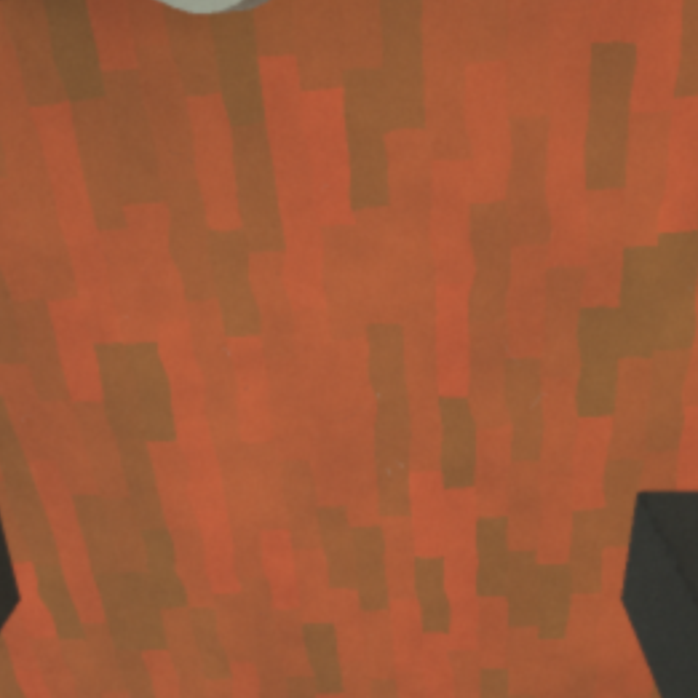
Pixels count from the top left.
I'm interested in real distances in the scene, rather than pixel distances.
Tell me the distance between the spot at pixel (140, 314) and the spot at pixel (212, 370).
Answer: Around 3.6 cm
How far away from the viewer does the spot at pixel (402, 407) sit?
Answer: Around 31.4 cm
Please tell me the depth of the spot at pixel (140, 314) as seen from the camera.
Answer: Around 30.7 cm
